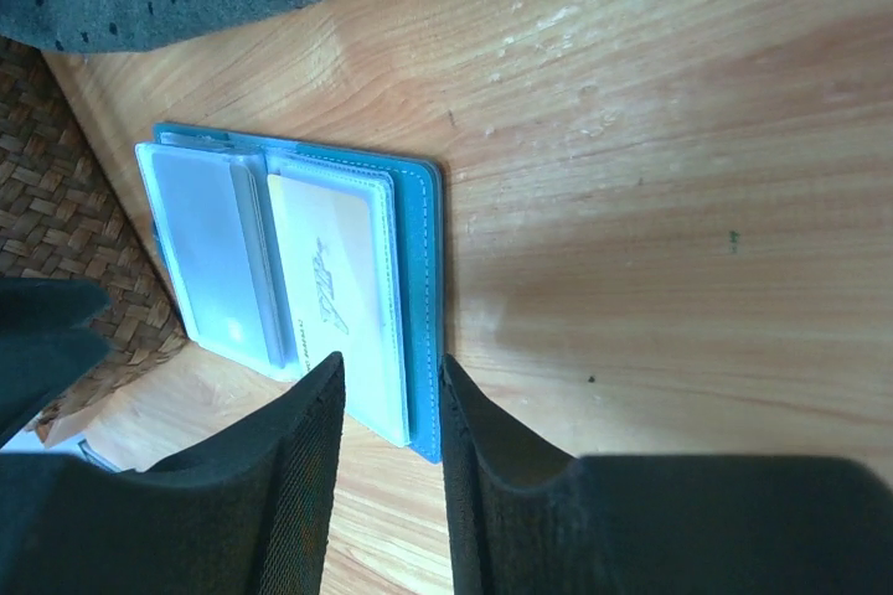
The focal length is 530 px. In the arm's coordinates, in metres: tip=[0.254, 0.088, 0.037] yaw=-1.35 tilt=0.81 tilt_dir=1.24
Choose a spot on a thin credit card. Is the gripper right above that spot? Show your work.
Thin credit card: pixel (341, 310)
Spot straight below the gripper: (426, 341)
Error right in the image: about -0.032 m
Error up in the image: about 0.001 m
Image right, in the arm's axes = (cos(yaw), sin(yaw)) = (cos(-1.35), sin(-1.35)) = (0.219, -0.976)
Image up, in the arm's axes = (-sin(yaw), cos(yaw)) = (0.976, 0.219)
Move = error right * image right + error up * image up = -0.032 * (0.219, -0.976) + 0.001 * (0.976, 0.219) = (-0.006, 0.031) m
Goal = tip + move = (0.254, 0.088) + (-0.006, 0.031) = (0.248, 0.119) m
Distance to move = sqrt((-0.006)^2 + 0.031^2) = 0.032 m
Lined up (within 0.02 m)? 0.032 >= 0.02, so no
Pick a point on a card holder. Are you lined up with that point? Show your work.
Card holder: pixel (316, 282)
Spot straight below the gripper: (426, 341)
Error right in the image: about -0.042 m
Error up in the image: about 0.008 m
Image right, in the arm's axes = (cos(yaw), sin(yaw)) = (cos(-1.35), sin(-1.35)) = (0.219, -0.976)
Image up, in the arm's axes = (-sin(yaw), cos(yaw)) = (0.976, 0.219)
Move = error right * image right + error up * image up = -0.042 * (0.219, -0.976) + 0.008 * (0.976, 0.219) = (-0.001, 0.043) m
Goal = tip + move = (0.254, 0.088) + (-0.001, 0.043) = (0.253, 0.131) m
Distance to move = sqrt((-0.001)^2 + 0.043^2) = 0.043 m
Lined up (within 0.02 m)? 0.043 >= 0.02, so no
